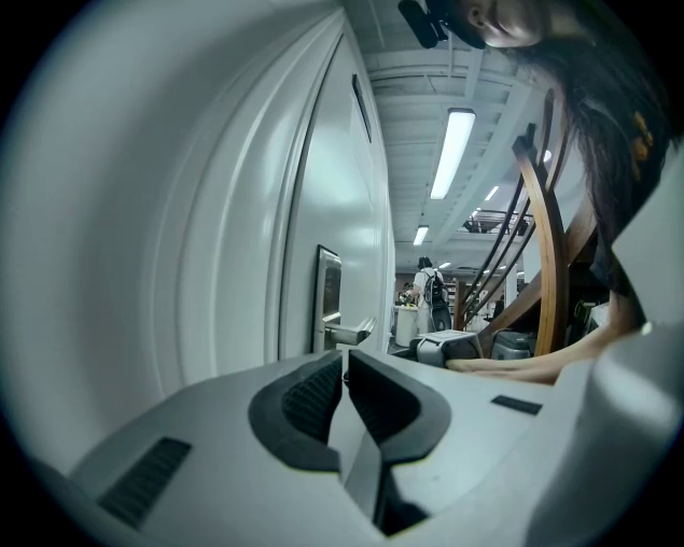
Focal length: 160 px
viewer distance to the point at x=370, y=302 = 64.3 cm
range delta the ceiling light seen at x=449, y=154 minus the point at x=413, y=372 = 96.7 cm
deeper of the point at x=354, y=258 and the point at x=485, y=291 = the point at x=485, y=291
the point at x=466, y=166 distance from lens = 141.4 cm
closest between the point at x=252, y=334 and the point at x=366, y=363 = the point at x=366, y=363
